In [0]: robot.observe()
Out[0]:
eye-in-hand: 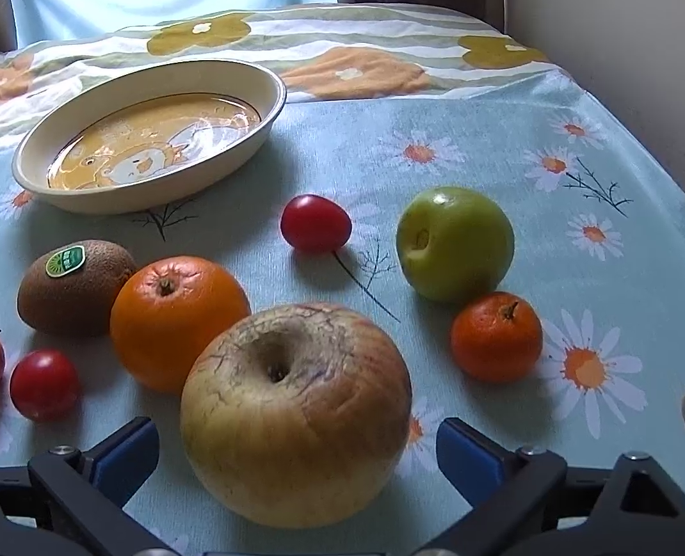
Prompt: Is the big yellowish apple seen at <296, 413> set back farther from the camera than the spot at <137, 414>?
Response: No.

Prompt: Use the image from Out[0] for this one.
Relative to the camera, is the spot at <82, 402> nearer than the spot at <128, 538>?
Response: No.

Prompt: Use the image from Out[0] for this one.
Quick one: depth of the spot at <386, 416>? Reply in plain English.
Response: Somewhere near 0.126 meters.

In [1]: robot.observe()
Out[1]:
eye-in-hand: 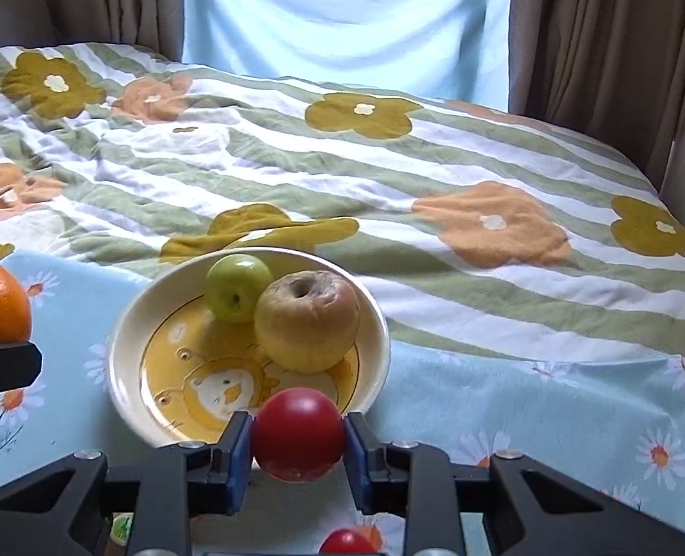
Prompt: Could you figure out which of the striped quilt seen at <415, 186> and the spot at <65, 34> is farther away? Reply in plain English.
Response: That's the spot at <65, 34>.

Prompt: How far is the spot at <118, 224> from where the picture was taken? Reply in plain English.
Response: Its depth is about 0.803 meters.

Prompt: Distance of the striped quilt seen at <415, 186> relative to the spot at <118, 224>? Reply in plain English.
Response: Straight line: 0.566 meters.

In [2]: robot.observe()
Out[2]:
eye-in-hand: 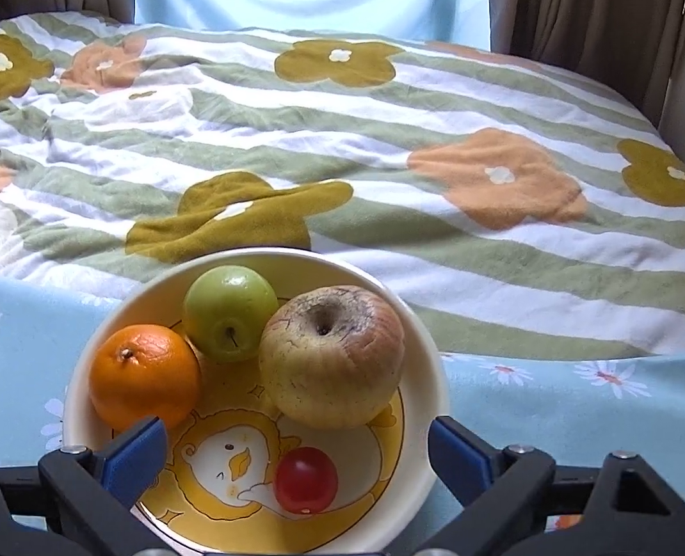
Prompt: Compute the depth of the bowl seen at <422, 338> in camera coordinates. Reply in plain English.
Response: Somewhere near 0.254 meters.

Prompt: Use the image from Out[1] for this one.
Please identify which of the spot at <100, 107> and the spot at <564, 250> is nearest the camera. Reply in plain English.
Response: The spot at <564, 250> sits closer.

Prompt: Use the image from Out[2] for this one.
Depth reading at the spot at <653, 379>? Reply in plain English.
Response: The camera is 0.295 meters from the spot at <653, 379>.

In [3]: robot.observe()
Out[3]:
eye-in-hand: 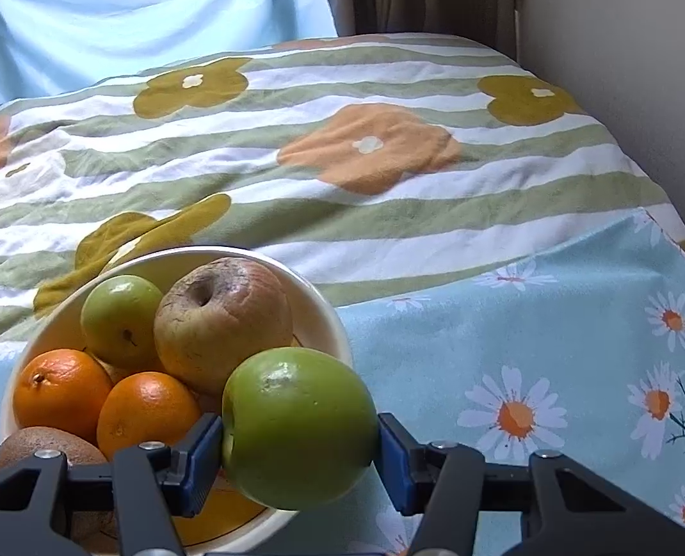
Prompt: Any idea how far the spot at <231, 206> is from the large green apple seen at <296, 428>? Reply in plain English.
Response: roughly 0.556 meters

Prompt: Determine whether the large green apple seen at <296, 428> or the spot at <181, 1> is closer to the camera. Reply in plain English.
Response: The large green apple seen at <296, 428> is closer to the camera.

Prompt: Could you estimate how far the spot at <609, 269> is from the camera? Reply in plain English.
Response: Roughly 0.326 meters.

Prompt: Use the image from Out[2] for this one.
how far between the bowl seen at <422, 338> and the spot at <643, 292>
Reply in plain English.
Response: Straight line: 0.478 meters.

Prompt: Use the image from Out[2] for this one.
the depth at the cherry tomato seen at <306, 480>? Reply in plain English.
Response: Estimated at 0.206 meters.

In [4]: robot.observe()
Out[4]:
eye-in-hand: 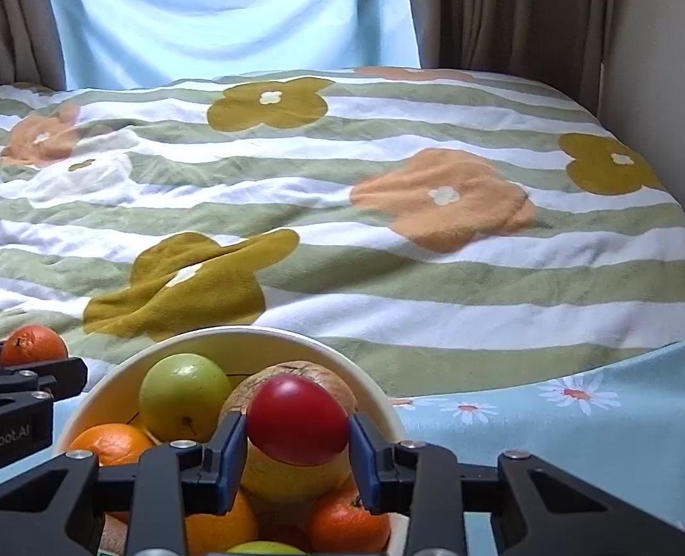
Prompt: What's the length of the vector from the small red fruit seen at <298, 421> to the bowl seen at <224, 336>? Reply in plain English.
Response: It's about 0.166 meters.

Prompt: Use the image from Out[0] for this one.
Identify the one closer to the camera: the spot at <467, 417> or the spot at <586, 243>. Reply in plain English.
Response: Closer: the spot at <467, 417>

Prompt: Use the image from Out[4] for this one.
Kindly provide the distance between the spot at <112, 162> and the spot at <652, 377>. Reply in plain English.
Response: approx 0.948 meters

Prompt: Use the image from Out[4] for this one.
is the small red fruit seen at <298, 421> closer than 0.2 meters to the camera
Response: Yes.

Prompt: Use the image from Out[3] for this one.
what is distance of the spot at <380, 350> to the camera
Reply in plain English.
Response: Approximately 0.280 meters.

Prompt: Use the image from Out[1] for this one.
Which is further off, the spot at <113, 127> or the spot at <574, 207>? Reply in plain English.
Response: It would be the spot at <113, 127>.

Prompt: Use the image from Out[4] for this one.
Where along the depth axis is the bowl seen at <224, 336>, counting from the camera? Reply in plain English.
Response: I'd say 0.288 meters.

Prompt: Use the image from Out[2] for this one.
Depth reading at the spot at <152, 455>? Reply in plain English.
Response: Roughly 0.111 meters.

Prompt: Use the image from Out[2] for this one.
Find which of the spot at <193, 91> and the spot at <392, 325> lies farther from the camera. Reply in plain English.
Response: My answer is the spot at <193, 91>.

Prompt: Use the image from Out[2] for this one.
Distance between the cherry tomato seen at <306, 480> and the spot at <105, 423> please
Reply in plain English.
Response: Best guess: 0.114 meters.

